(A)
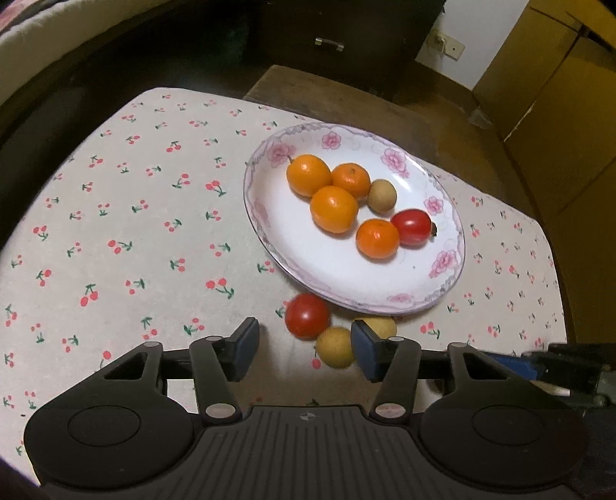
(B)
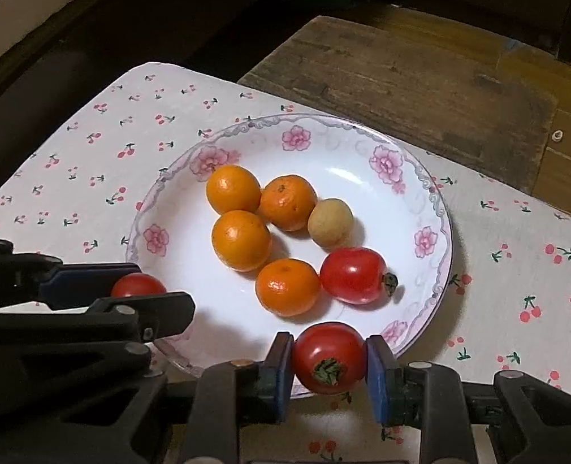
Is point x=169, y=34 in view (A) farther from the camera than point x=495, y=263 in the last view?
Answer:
Yes
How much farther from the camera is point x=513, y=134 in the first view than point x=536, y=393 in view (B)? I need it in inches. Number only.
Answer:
28
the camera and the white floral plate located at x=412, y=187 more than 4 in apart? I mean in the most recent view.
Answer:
Yes
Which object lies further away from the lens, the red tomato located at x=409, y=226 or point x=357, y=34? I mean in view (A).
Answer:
point x=357, y=34
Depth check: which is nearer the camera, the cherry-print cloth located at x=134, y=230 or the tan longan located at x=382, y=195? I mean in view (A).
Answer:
cherry-print cloth
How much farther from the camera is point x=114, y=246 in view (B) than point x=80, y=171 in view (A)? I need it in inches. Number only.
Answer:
4
